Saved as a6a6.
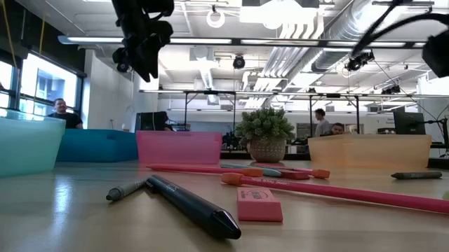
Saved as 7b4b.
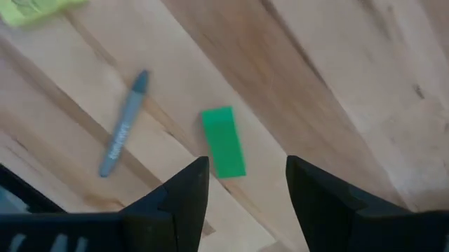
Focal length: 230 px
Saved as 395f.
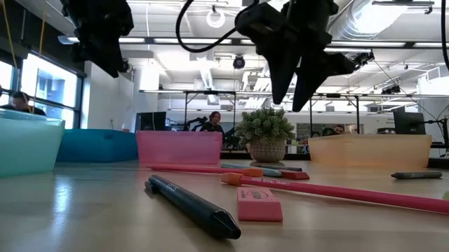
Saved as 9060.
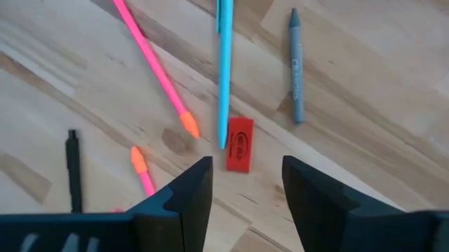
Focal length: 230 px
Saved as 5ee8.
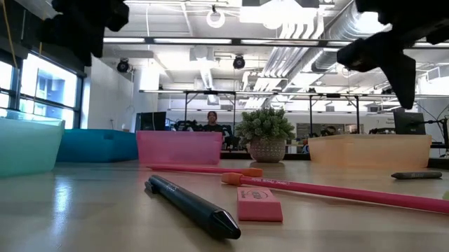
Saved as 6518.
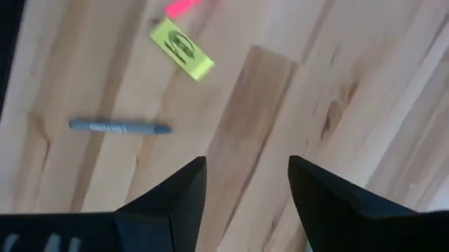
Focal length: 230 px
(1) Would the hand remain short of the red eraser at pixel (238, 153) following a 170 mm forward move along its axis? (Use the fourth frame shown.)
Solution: no
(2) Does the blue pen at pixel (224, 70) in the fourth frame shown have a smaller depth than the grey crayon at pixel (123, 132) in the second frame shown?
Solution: no
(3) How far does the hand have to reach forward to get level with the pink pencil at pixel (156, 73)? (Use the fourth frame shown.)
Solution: about 105 mm
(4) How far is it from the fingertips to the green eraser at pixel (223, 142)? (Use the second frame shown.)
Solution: about 43 mm
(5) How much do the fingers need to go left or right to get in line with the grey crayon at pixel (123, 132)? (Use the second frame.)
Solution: left 82 mm
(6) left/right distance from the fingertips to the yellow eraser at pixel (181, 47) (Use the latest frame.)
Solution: left 47 mm
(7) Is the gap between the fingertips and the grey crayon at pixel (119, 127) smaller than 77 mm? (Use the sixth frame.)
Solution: no
